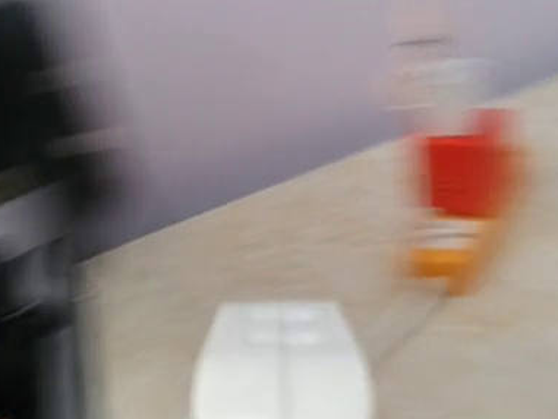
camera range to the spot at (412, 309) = 52.0 centimeters
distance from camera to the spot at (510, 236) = 56.1 centimeters
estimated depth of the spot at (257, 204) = 70.1 centimeters
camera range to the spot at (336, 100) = 74.8 centimeters
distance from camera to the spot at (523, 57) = 77.9 centimeters
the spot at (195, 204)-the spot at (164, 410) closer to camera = the spot at (164, 410)
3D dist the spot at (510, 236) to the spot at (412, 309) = 10.6 centimeters
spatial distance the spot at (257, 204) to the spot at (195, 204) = 8.9 centimeters
